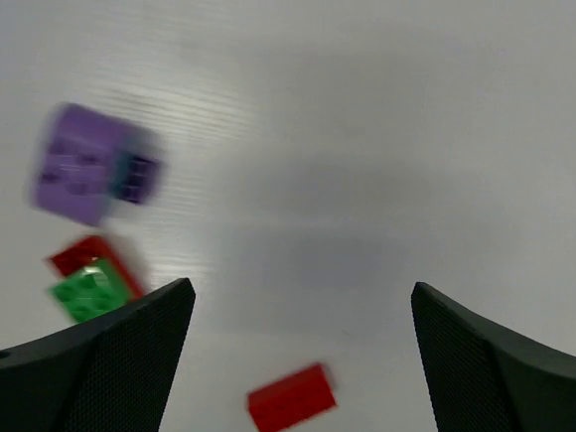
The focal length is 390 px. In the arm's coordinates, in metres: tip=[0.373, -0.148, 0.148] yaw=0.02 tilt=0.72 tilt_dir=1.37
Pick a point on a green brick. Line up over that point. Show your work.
Green brick: at (89, 295)
Going straight down, the gripper lands at: (274, 231)
Error right in the picture ≈ -0.117 m
Error up in the picture ≈ -0.034 m
Picture right, in the arm's axes = (cos(yaw), sin(yaw)) = (cos(0.02), sin(0.02)) = (1.000, 0.020)
Picture up, in the arm's axes = (-sin(yaw), cos(yaw)) = (-0.020, 1.000)
Move = error right × picture right + error up × picture up = -0.117 × (1.000, 0.020) + (-0.034) × (-0.020, 1.000) = (-0.116, -0.036) m
New position = tip + move = (0.373, -0.148) + (-0.116, -0.036) = (0.257, -0.184) m
Distance to move = √((-0.116)² + (-0.036)²) = 0.121 m
Lined up already (within 0.02 m)? 0.121 ≥ 0.02, so no
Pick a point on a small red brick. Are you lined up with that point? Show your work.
Small red brick: at (81, 256)
Going straight down, the gripper lands at: (274, 231)
Error right in the picture ≈ -0.122 m
Error up in the picture ≈ -0.011 m
Picture right, in the arm's axes = (cos(yaw), sin(yaw)) = (cos(0.02), sin(0.02)) = (1.000, 0.020)
Picture up, in the arm's axes = (-sin(yaw), cos(yaw)) = (-0.020, 1.000)
Move = error right × picture right + error up × picture up = -0.122 × (1.000, 0.020) + (-0.011) × (-0.020, 1.000) = (-0.122, -0.013) m
New position = tip + move = (0.373, -0.148) + (-0.122, -0.013) = (0.251, -0.161) m
Distance to move = √((-0.122)² + (-0.013)²) = 0.123 m
Lined up (within 0.02 m)? 0.123 ≥ 0.02, so no
